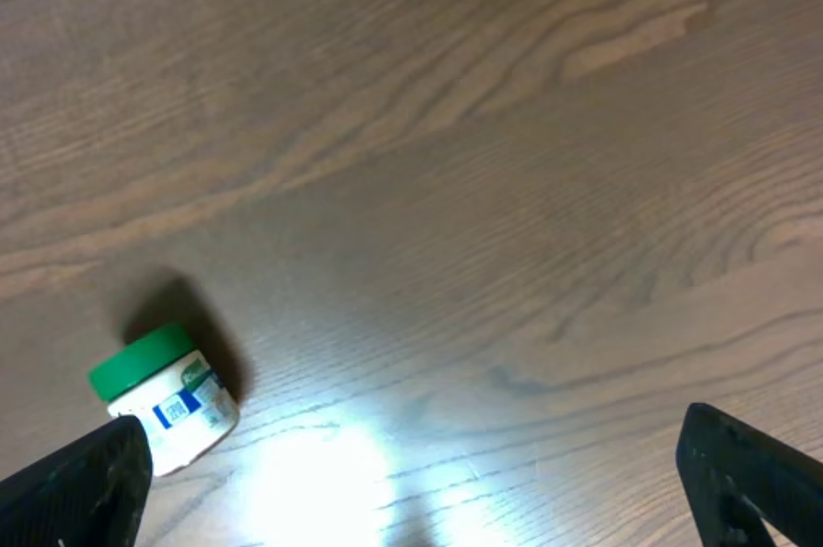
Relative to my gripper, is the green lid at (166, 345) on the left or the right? left
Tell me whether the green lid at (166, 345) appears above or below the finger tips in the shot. above
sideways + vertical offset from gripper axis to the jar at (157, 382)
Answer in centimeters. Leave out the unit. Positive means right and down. [-15.3, 12.9]
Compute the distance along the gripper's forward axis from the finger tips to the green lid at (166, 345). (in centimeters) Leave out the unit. 21.6
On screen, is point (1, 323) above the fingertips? yes
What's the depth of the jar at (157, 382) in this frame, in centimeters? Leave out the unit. 32.3
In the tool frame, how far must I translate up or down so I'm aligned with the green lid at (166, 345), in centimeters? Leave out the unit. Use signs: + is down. 11.8
